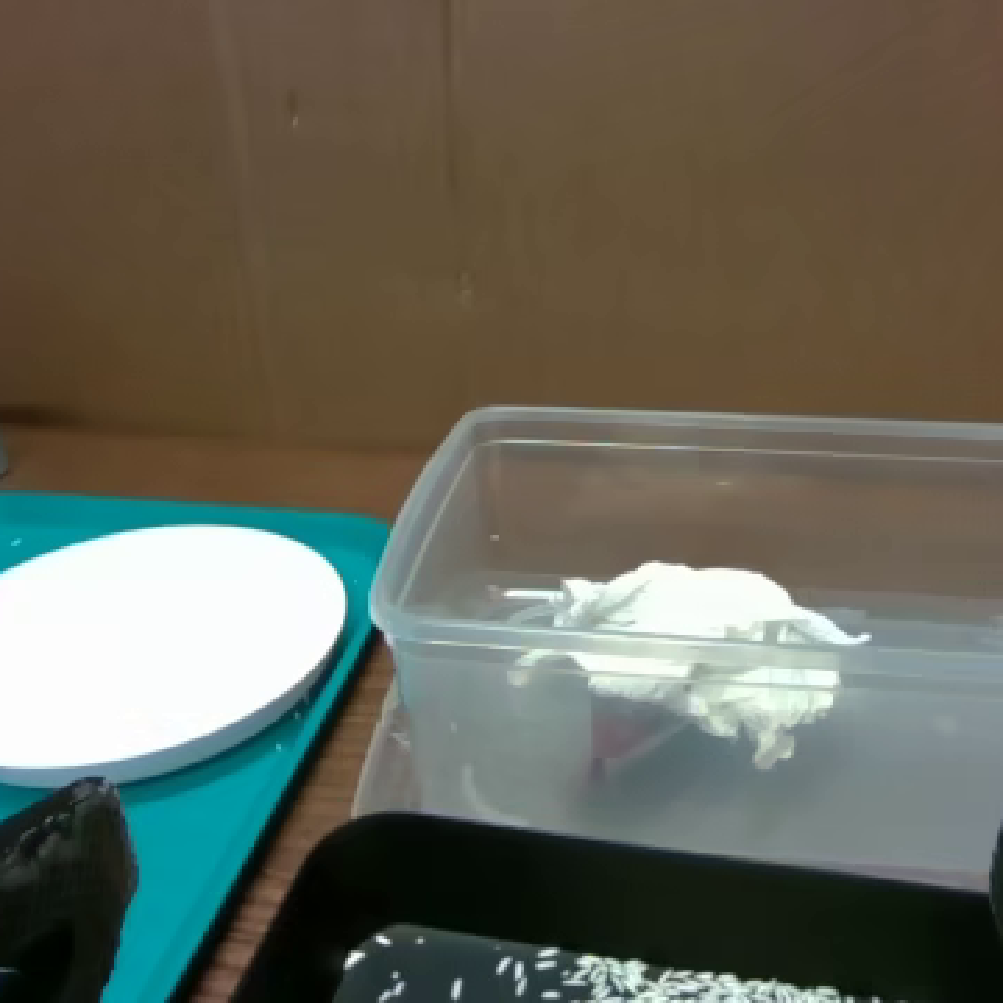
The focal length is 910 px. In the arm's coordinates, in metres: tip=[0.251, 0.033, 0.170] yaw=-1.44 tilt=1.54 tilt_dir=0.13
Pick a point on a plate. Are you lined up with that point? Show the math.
Plate: at (123, 656)
Going straight down, the gripper lands: below the picture
Error right in the picture ≈ -0.200 m
Error up in the picture ≈ 0.265 m
Picture right, in the arm's axes = (cos(yaw), sin(yaw)) = (cos(-1.44), sin(-1.44)) = (0.130, -0.991)
Picture up, in the arm's axes = (-sin(yaw), cos(yaw)) = (0.991, 0.130)
Move = error right × picture right + error up × picture up = -0.200 × (0.130, -0.991) + 0.265 × (0.991, 0.130) = (0.237, 0.233) m
Target = tip + move = (0.251, 0.033) + (0.237, 0.233) = (0.488, 0.266) m
Distance to move = √(0.237² + 0.233²) = 0.332 m
Lined up (within 0.02 m)? 0.332 ≥ 0.02, so no
